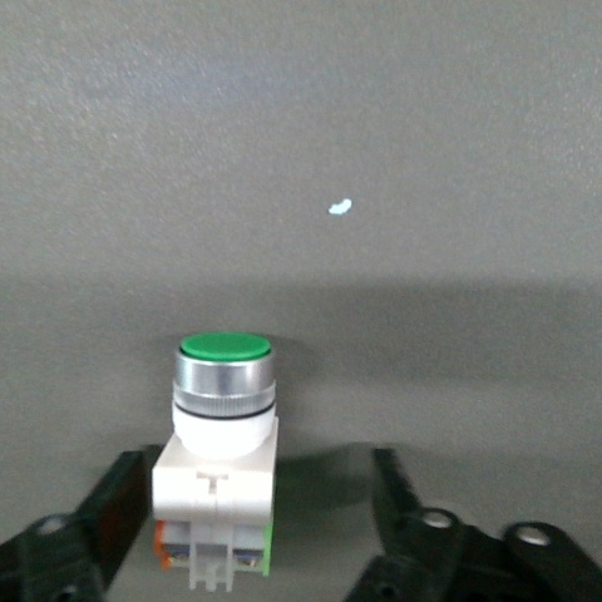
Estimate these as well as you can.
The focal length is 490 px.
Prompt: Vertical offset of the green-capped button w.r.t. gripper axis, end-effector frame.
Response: 5.4 centimetres up relative to the gripper axis.

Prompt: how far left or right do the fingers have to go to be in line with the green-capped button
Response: About 1.2 centimetres to the left, I think.

